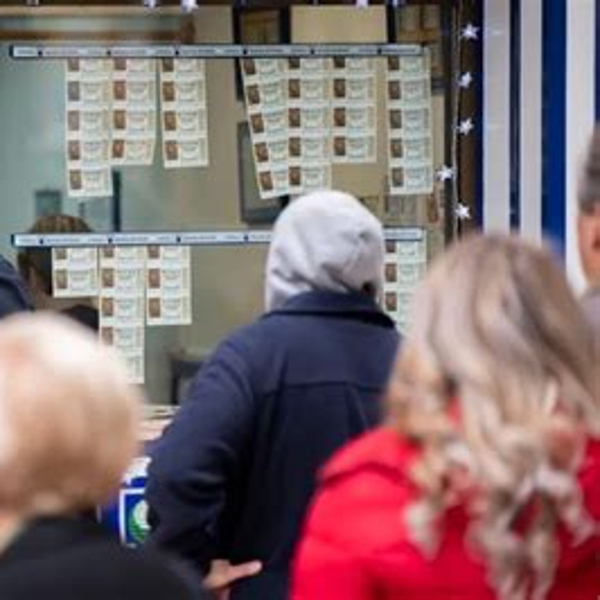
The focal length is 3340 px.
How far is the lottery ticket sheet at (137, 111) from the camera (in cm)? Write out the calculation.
Endpoints: (135, 58), (133, 165)
Real size ≈ 34.8 cm
Size in pixels = sqrt((135 - 133)^2 + (165 - 58)^2) = 107 px
Distance = focal length * real size / size in pixels = 3340 * 34.8 / 107 = 1086.3 cm
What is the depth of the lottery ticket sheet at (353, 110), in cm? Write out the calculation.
Endpoints: (353, 57), (353, 163)
Real size ≈ 35.0 cm
Size in pixels = 163 - 57 = 106 px
Distance = focal length * real size / size in pixels = 3340 * 35.0 / 106 = 1102.8 cm
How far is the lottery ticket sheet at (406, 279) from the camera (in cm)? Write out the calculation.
Endpoints: (406, 240), (402, 331)
Real size ≈ 30.5 cm
Size in pixels = sqrt((406 - 402)^2 + (331 - 240)^2) = 91 px
Distance = focal length * real size / size in pixels = 3340 * 30.5 / 91 = 1119.5 cm
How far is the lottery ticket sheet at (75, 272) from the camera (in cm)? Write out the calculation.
Endpoints: (75, 247), (75, 298)
Real size ≈ 16.7 cm
Size in pixels = 298 - 247 = 51 px
Distance = focal length * real size / size in pixels = 3340 * 16.7 / 51 = 1093.7 cm
